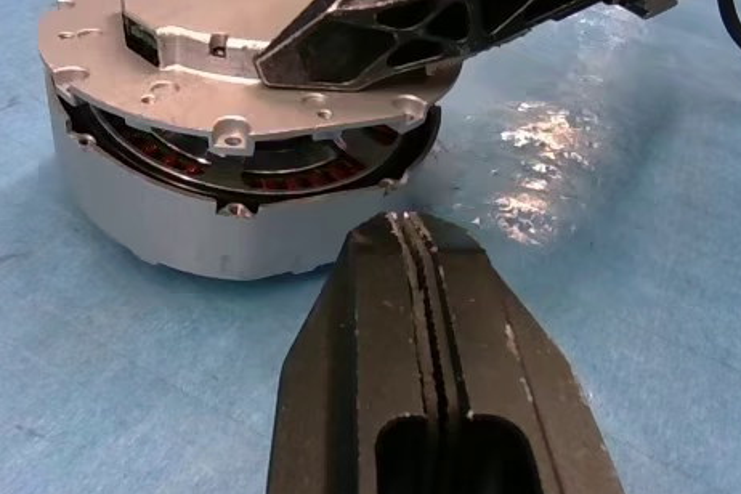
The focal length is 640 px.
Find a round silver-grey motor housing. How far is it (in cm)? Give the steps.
Location: (226, 177)
Endpoints: (55, 142), (450, 83)
Size in pixels = √((450 − 55)² + (142 − 83)²) = 399 px
Actual size ≈ 7.9 cm
Distance from the camera = focal length × actual size ÷ size in pixels = 640 × 7.9 ÷ 399 = 12.7 cm
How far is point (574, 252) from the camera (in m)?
0.17
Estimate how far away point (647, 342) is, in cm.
14.6
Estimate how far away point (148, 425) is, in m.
0.12
